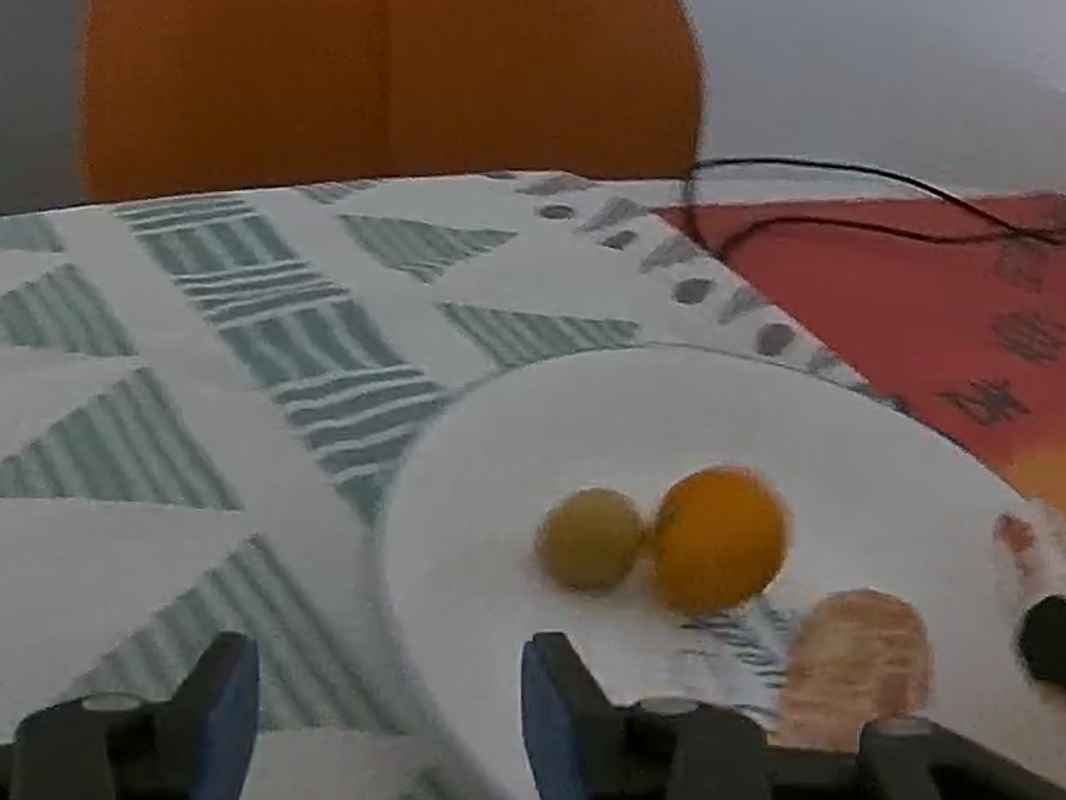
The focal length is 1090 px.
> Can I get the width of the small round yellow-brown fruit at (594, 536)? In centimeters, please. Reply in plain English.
For the small round yellow-brown fruit at (594, 536), the width is 2.6 cm.
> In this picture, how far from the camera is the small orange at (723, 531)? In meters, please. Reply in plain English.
The small orange at (723, 531) is at a depth of 0.263 m.
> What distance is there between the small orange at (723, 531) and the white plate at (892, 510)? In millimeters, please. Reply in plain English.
The small orange at (723, 531) and the white plate at (892, 510) are 77 mm apart.
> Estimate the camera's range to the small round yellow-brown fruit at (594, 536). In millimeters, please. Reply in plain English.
Measured from the camera, the small round yellow-brown fruit at (594, 536) is 275 mm away.
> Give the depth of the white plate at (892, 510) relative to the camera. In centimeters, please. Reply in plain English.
The camera is separated from the white plate at (892, 510) by 30.1 cm.
